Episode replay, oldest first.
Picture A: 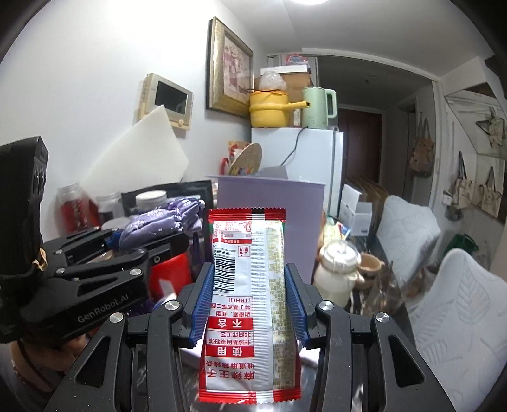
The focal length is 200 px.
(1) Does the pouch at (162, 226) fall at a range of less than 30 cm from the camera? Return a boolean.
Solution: True
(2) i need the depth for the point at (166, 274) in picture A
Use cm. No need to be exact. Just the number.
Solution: 34
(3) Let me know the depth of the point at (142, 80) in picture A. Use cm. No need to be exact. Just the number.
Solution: 41
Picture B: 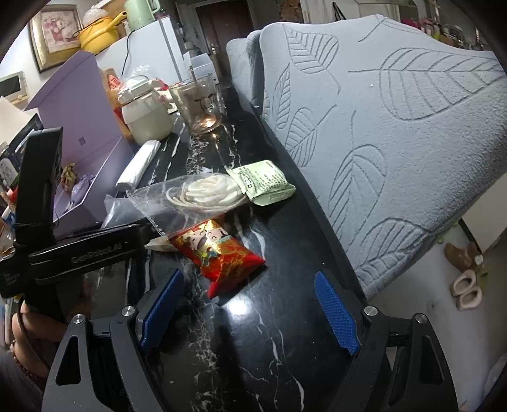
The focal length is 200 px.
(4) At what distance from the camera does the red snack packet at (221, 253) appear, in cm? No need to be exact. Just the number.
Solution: 14
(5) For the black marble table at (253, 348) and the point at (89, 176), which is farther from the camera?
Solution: point at (89, 176)
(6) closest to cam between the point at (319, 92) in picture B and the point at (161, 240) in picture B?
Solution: point at (161, 240) in picture B
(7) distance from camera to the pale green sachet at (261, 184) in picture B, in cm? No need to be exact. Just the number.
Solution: 19
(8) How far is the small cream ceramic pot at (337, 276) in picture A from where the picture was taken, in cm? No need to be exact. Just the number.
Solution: 35
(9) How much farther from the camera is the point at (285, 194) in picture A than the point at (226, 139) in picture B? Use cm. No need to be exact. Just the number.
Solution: 6
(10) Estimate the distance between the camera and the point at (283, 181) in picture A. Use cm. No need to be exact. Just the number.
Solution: 36
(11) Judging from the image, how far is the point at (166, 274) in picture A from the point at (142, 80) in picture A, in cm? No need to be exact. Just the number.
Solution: 54
